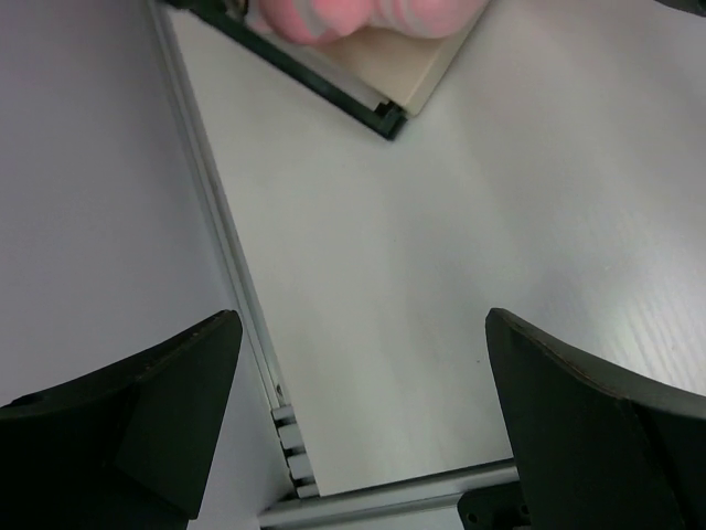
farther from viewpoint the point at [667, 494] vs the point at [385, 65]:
point at [385, 65]
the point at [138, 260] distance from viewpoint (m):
0.422
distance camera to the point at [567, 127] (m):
0.291
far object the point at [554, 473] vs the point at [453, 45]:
point at [453, 45]
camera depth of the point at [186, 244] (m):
0.478
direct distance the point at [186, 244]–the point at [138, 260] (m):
0.064
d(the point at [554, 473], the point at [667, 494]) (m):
0.036
